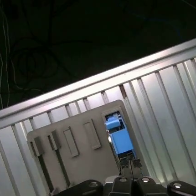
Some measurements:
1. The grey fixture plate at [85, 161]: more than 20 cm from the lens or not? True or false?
true
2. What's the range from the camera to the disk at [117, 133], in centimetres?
Close to 21.4 cm.
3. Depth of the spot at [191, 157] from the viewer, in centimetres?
About 35.7 cm from the camera.
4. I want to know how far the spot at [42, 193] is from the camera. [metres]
Depth: 0.380 m.
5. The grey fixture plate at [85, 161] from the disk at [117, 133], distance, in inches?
Roughly 7.1 in.
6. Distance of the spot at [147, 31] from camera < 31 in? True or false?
false
